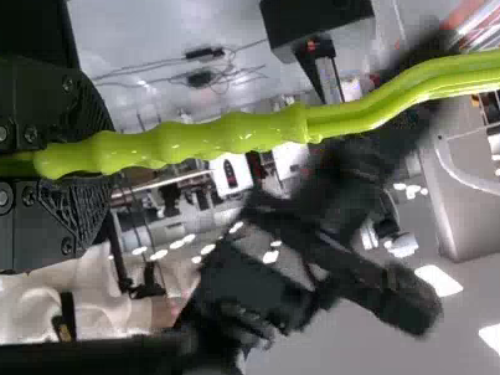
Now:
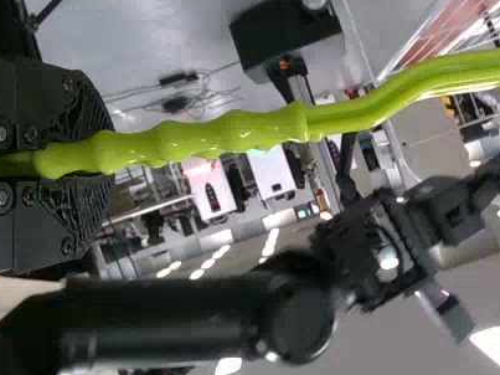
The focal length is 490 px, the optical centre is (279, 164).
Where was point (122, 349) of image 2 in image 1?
moved
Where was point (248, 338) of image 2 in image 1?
moved
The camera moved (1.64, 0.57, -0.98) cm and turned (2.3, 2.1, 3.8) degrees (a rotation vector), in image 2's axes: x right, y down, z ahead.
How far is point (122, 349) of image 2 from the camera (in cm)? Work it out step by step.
Match in image 1: it moved, so can't triangulate
Depth by eye ≈ 39.7 cm
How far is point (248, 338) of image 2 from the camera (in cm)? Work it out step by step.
Match in image 1: it moved, so can't triangulate
Depth by eye ≈ 41.7 cm
